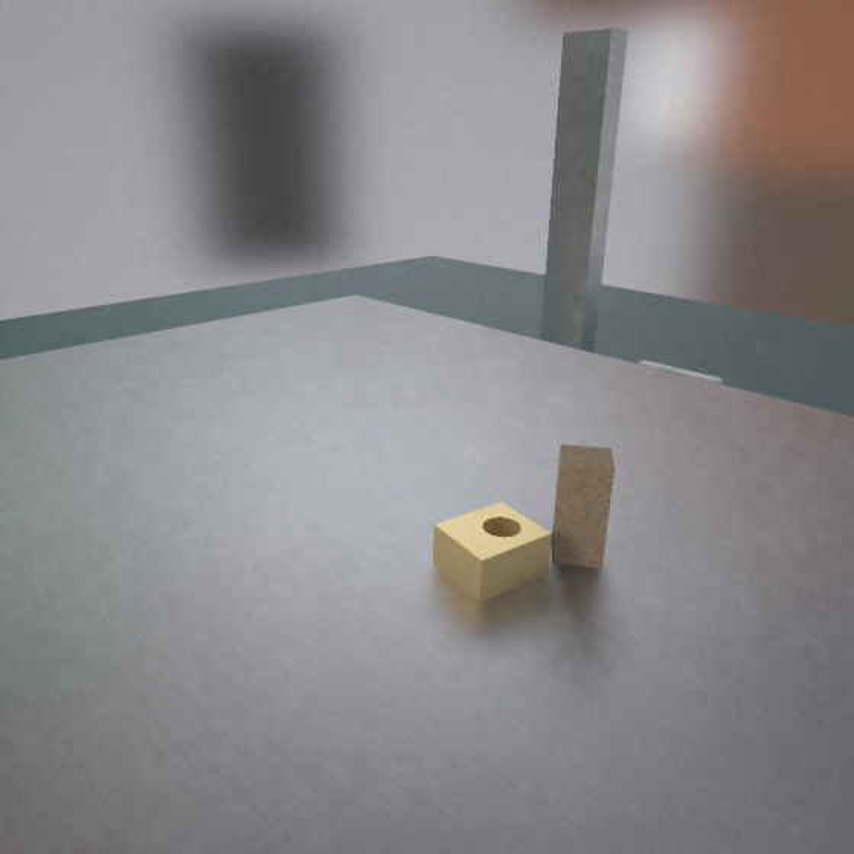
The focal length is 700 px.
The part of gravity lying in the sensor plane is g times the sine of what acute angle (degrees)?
67 degrees.
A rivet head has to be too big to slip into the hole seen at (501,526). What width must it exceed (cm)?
2.7 cm.
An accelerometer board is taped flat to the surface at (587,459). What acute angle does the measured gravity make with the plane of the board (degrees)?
88 degrees.
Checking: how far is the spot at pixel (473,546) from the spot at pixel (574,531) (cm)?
7.6 cm.
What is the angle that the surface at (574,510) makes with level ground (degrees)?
90 degrees.
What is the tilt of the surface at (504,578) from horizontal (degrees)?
90 degrees.
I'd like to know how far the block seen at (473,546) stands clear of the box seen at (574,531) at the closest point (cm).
1.0 cm.
